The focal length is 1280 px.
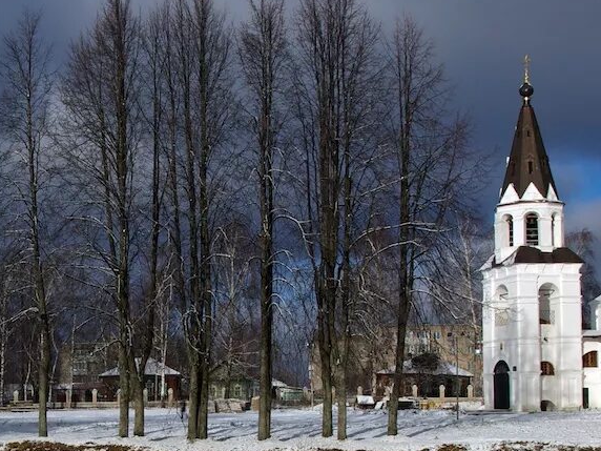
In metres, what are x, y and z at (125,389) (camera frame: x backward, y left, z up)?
(-43.88, 6.03, -5.66)

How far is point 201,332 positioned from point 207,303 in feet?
3.64

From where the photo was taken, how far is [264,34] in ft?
142

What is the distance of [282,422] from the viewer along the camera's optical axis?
179 feet

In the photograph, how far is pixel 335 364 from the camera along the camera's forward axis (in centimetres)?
4412

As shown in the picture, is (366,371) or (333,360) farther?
(366,371)

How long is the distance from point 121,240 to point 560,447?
1527 cm

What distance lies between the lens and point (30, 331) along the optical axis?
54.5m

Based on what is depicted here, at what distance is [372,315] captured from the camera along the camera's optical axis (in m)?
43.4

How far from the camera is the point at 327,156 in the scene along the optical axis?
4358cm

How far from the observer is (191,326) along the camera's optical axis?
41.3 meters

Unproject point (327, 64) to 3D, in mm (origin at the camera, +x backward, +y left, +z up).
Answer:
(-44260, -839, 5384)

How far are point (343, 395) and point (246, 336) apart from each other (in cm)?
1141

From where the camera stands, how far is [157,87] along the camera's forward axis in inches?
1704

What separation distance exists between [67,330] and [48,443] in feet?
18.2

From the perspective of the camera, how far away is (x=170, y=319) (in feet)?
136

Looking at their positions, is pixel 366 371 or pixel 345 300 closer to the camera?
pixel 345 300

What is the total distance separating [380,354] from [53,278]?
12.9 meters

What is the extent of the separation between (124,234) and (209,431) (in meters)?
10.6

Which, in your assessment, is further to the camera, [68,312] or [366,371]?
[366,371]

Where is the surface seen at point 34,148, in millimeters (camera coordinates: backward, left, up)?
(-41289, 8633, 2523)
